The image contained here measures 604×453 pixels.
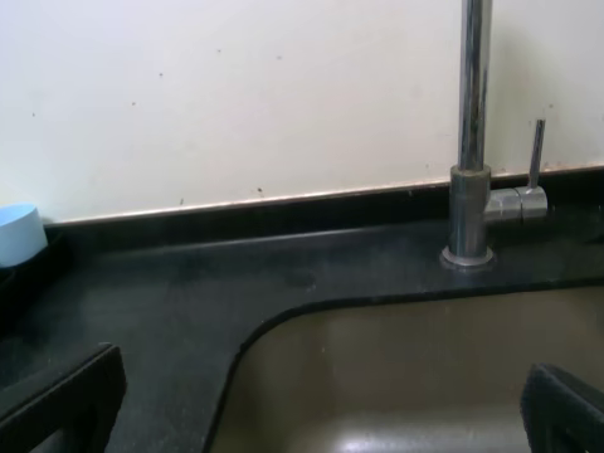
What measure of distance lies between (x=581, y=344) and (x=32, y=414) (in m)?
0.432

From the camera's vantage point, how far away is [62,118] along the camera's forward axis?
0.471m

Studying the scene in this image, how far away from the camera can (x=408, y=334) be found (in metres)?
0.373

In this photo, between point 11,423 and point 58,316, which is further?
point 58,316

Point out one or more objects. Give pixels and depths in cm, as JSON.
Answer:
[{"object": "sink", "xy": [451, 365], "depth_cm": 38.4}]

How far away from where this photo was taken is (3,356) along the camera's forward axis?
38.1 centimetres

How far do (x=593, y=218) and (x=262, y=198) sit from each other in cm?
37.2

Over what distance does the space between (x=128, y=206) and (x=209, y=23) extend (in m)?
0.231

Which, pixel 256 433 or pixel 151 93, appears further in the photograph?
pixel 151 93

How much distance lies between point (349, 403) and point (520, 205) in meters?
0.252

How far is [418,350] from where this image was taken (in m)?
0.379

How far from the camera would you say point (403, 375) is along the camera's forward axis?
391 mm

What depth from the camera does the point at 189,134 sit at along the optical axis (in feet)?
1.537

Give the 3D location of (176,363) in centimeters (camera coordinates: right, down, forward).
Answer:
(-10.0, 11.0, 33.5)

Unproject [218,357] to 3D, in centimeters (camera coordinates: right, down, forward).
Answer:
(-6.7, 10.5, 33.1)

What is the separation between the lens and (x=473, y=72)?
0.335 meters

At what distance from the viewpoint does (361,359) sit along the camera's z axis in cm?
38.6

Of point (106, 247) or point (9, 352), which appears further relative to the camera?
point (106, 247)
